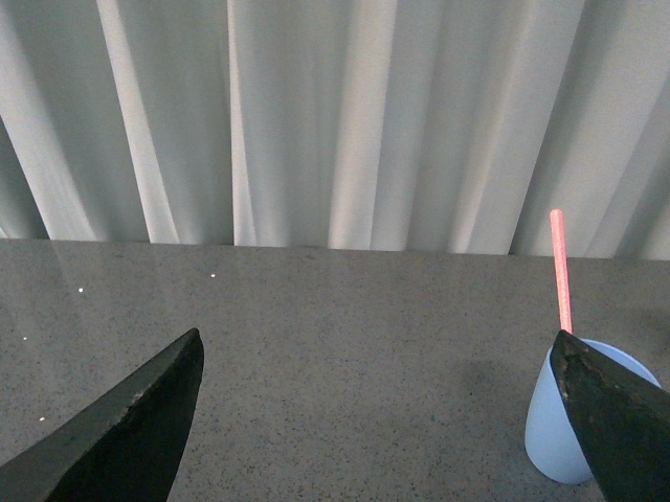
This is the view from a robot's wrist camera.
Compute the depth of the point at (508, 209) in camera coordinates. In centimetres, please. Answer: About 60.8 centimetres
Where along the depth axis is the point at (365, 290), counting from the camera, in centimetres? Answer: About 56.6 centimetres
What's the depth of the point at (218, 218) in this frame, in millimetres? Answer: About 664 millimetres
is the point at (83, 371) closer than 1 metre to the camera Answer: Yes
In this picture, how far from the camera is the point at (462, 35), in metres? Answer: About 0.500 metres
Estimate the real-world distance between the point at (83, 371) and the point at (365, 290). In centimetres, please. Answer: About 34.0 centimetres
